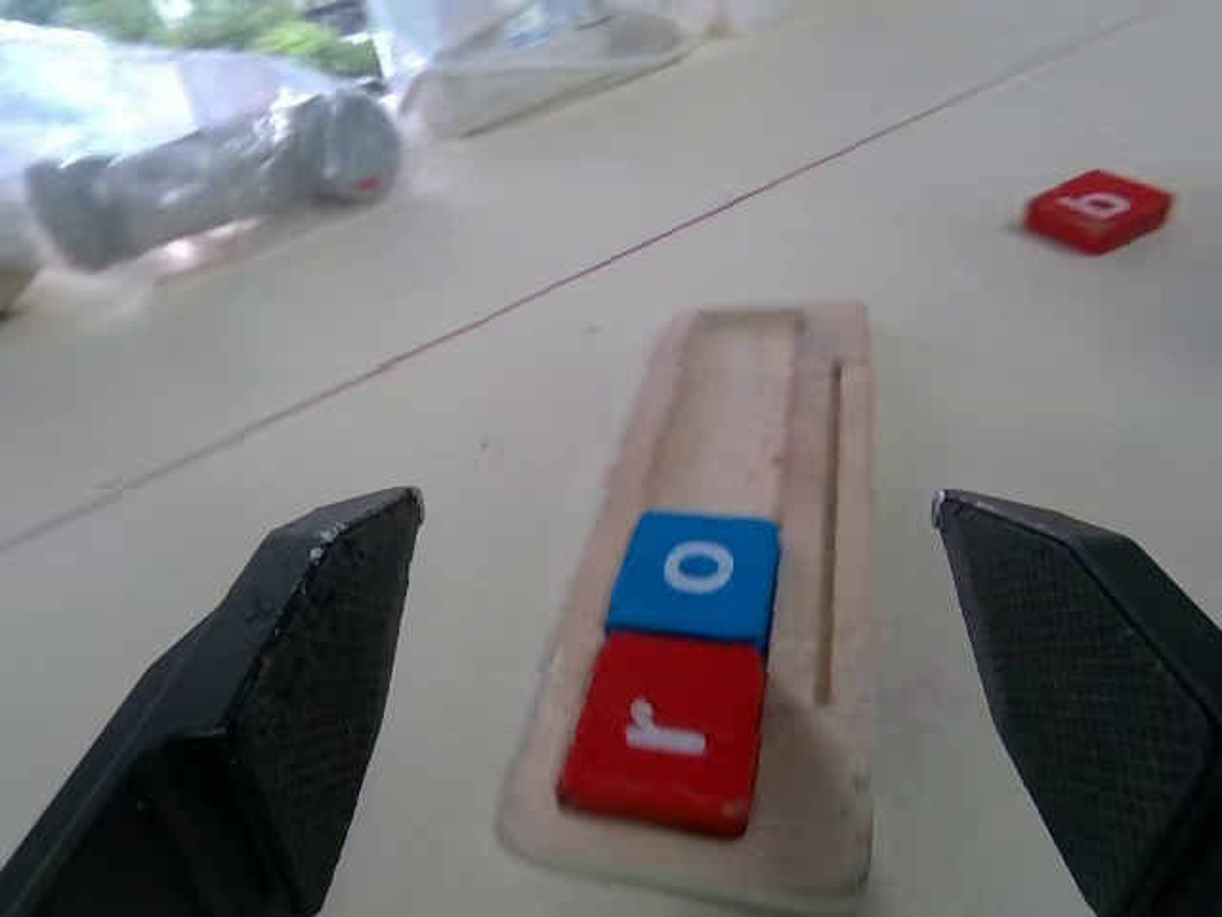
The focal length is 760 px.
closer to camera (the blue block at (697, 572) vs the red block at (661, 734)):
red block
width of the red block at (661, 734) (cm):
3.2
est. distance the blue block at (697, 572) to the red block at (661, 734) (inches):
1.5
